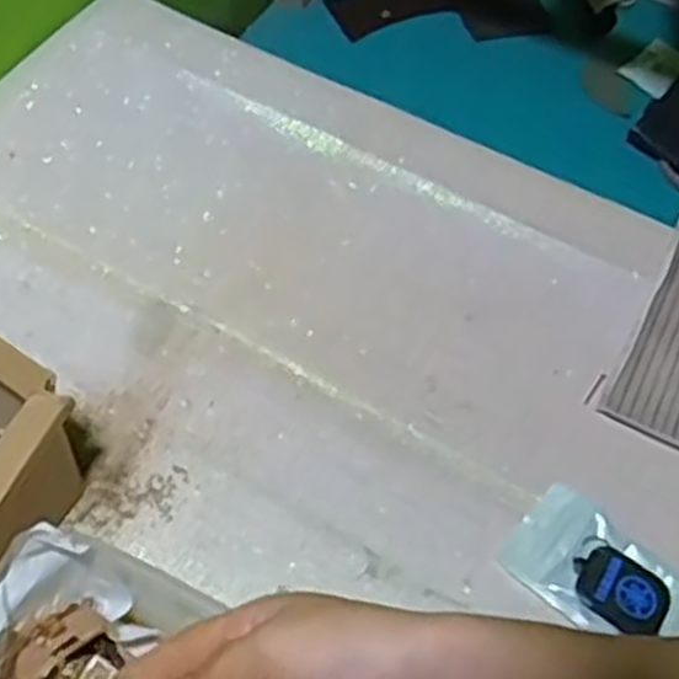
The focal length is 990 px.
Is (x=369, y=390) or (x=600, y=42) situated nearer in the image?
(x=369, y=390)

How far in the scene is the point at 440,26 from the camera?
0.99 metres

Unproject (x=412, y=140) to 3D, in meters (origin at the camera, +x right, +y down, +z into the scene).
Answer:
(0.055, -0.148, 0.730)

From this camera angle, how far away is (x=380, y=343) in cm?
65.9

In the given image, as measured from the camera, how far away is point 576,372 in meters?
0.66

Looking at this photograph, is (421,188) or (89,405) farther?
(421,188)

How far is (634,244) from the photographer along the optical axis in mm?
699

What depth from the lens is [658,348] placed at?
64.3 centimetres

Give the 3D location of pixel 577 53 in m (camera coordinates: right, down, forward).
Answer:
(0.240, -0.288, 0.989)

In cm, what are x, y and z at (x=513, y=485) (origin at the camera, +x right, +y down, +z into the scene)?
(10.4, 8.6, 61.4)

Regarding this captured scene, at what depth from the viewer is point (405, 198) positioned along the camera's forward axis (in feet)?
2.35

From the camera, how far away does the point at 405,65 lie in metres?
1.00

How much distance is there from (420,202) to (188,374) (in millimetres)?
212

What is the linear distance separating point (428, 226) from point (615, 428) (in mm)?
187

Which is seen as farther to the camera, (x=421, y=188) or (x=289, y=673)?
(x=421, y=188)

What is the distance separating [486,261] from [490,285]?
20 mm

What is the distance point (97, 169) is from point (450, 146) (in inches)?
10.35

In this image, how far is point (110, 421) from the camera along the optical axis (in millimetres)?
612

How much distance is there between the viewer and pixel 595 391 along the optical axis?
2.124 ft

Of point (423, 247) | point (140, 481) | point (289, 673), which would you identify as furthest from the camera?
point (423, 247)

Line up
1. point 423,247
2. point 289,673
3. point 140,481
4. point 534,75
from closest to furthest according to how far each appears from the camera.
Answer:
point 289,673, point 140,481, point 423,247, point 534,75

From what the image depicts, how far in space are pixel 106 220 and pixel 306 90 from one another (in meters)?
0.19

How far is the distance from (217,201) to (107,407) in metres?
0.17
